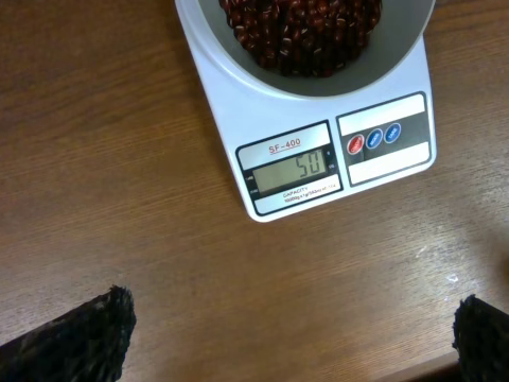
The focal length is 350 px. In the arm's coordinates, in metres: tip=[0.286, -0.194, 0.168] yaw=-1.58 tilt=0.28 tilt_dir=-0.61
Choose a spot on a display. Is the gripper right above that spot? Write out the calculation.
Display: at (294, 170)
Going straight down, the gripper lands at: (263, 189)
Offset right in the picture ~ 0.022 m
Offset up in the picture ~ 0.013 m
Picture right, in the arm's axes = (cos(yaw), sin(yaw)) = (cos(-1.58), sin(-1.58)) = (-0.009, -1.000)
Picture up, in the arm's axes = (-sin(yaw), cos(yaw)) = (1.000, -0.009)
Move = offset right * picture right + offset up * picture up = 0.022 * (-0.009, -1.000) + 0.013 * (1.000, -0.009) = (0.013, -0.022) m
New position = tip + move = (0.286, -0.194) + (0.013, -0.022) = (0.299, -0.216) m
Length of the move = sqrt(0.013**2 + (-0.022)**2) = 0.026 m
Lined up (within 0.02 m)? 0.026 >= 0.02, so no
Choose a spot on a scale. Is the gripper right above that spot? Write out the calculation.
Scale: at (327, 137)
Going straight down, the gripper lands at: (263, 189)
Offset right in the picture ~ 0.045 m
Offset up in the picture ~ 0.037 m
Picture right, in the arm's axes = (cos(yaw), sin(yaw)) = (cos(-1.58), sin(-1.58)) = (-0.009, -1.000)
Picture up, in the arm's axes = (-sin(yaw), cos(yaw)) = (1.000, -0.009)
Move = offset right * picture right + offset up * picture up = 0.045 * (-0.009, -1.000) + 0.037 * (1.000, -0.009) = (0.037, -0.045) m
New position = tip + move = (0.286, -0.194) + (0.037, -0.045) = (0.323, -0.239) m
Length of the move = sqrt(0.037**2 + (-0.045)**2) = 0.058 m
Lined up (within 0.02 m)? 0.058 >= 0.02, so no
